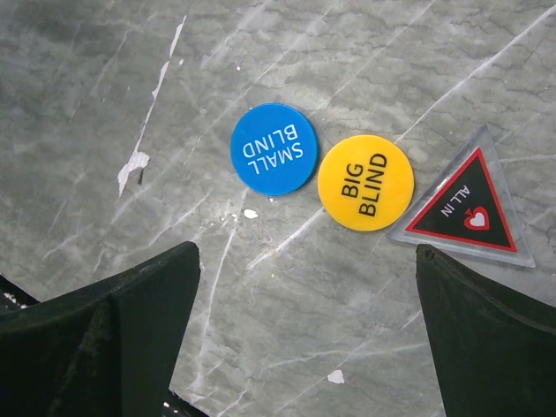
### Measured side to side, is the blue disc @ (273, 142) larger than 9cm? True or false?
False

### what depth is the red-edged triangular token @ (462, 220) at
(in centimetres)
18.6

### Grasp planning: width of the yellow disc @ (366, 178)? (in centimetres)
4.9

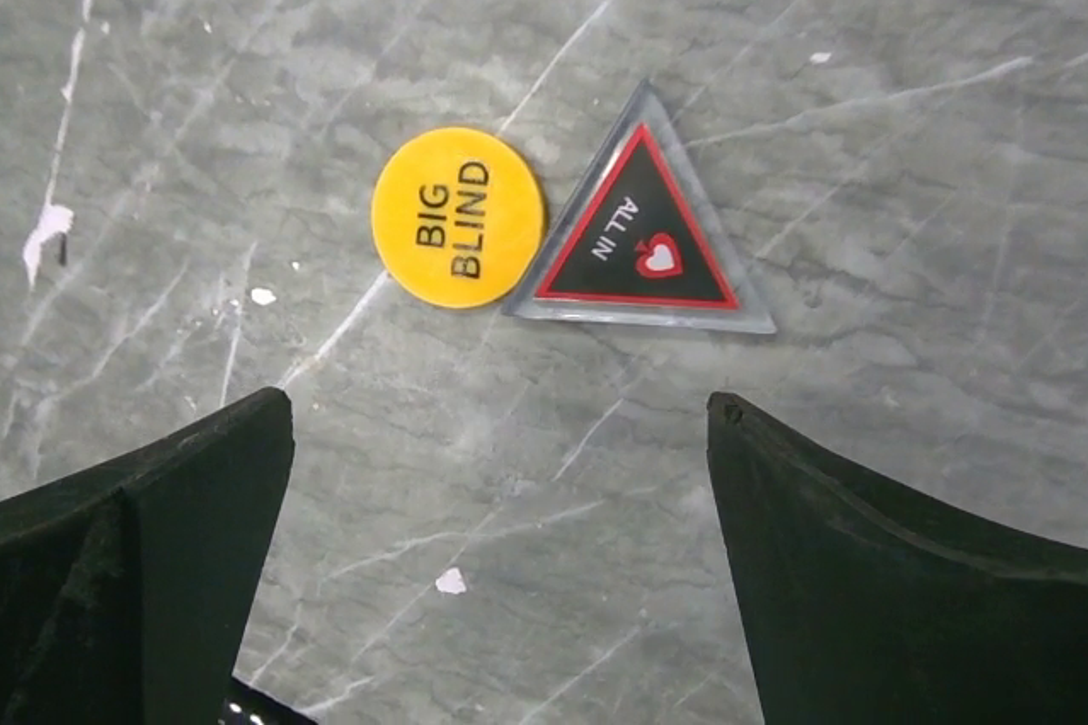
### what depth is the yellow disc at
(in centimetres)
20.4

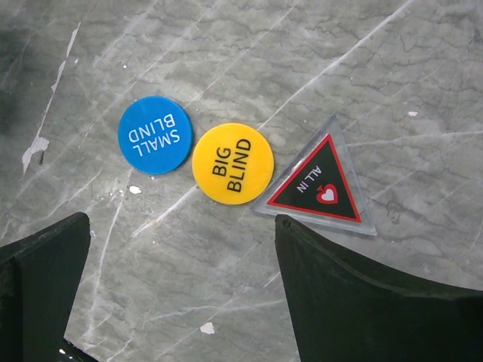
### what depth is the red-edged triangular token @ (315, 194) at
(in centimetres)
18.7

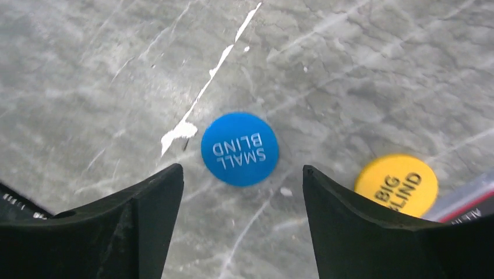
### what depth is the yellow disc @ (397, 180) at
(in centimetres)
15.7

